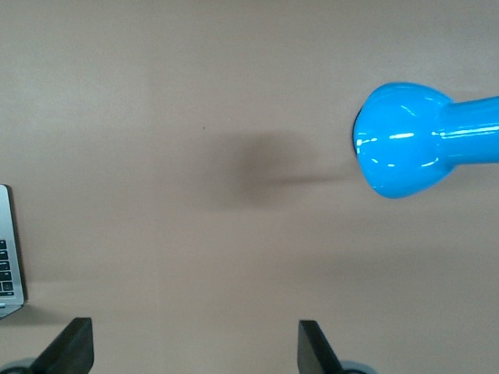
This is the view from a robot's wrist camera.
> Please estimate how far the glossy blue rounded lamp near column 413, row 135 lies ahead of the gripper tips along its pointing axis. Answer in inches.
6.5 in
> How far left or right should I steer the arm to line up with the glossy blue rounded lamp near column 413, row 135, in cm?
Right: 18.8 cm
